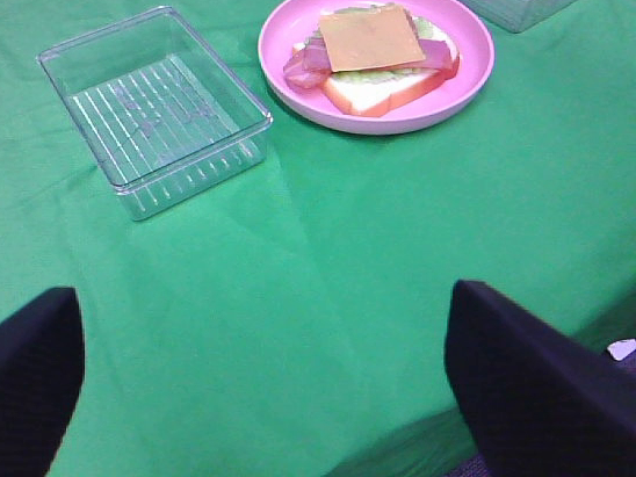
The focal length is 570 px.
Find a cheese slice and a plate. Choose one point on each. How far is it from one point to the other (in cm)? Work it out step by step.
Cheese slice: at (376, 36), depth ≈ 52.3 cm
Plate: at (294, 19), depth ≈ 57.5 cm
Offset across the image ≈ 7.8 cm
Depth offset = 57.5 - 52.3 = 5.2 cm
Total distance = √(offset across the image² + depth offset²) = √(7.8² + 5.2²) = 9.4 cm
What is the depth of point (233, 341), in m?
0.38
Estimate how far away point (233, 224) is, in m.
0.44
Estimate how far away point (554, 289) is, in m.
0.39
